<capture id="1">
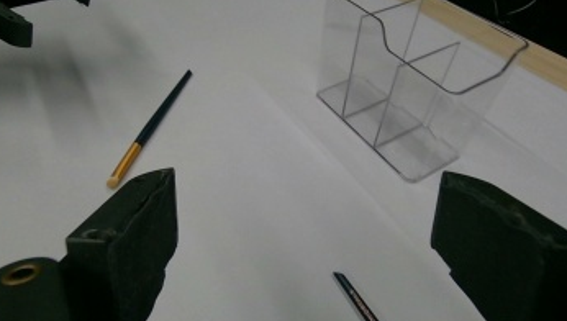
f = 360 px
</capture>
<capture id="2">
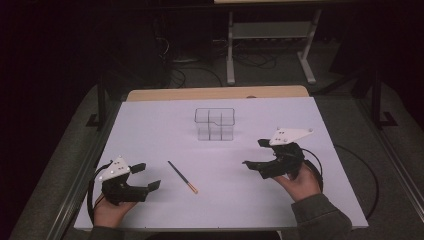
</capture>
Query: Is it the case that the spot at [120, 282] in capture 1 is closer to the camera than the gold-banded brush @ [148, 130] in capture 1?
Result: yep
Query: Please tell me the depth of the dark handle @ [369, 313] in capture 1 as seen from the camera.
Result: 20.8 centimeters
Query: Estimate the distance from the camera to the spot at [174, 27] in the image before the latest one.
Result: 41.7 centimeters
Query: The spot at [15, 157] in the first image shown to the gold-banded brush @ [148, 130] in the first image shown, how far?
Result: 10.9 centimeters
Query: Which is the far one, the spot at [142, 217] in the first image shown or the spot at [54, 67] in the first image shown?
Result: the spot at [54, 67] in the first image shown
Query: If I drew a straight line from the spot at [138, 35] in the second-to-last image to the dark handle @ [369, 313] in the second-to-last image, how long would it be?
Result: 37.6 centimeters
